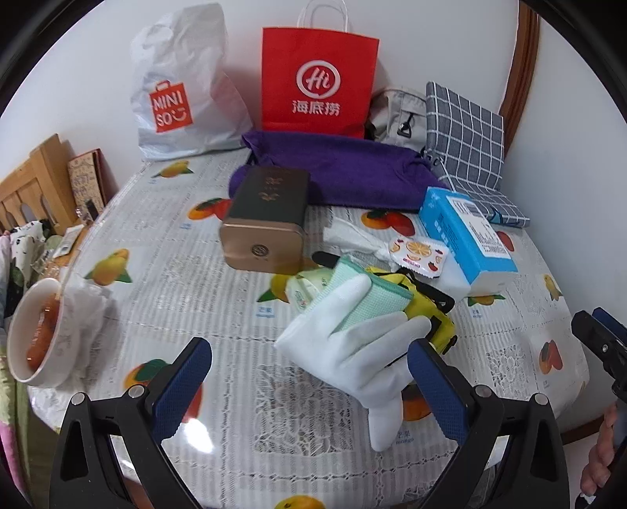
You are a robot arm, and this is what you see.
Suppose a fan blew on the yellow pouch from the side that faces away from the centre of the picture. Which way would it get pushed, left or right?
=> Left.
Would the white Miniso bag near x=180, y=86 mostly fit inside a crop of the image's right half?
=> No.
